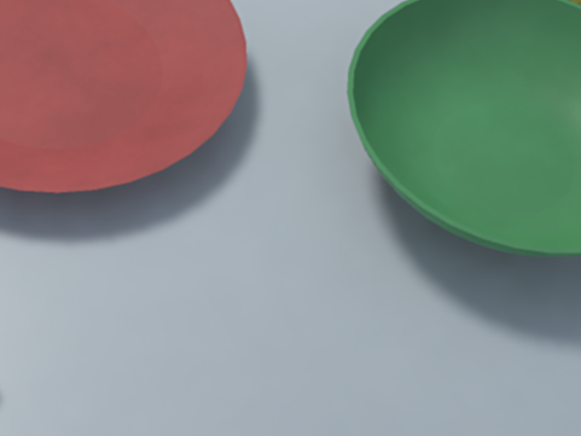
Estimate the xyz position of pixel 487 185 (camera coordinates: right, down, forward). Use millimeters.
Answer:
(103, -17, 689)

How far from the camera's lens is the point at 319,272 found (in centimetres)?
64.3

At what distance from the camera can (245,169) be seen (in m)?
0.68

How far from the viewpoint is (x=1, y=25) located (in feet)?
2.33

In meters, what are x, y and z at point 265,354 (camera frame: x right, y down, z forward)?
(-0.012, 0.064, 0.609)

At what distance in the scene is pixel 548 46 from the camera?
734 millimetres

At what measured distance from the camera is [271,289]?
2.076 ft

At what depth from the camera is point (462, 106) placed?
0.72 metres

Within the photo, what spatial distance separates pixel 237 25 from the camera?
2.320 ft

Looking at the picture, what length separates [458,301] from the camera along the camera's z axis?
0.65 meters
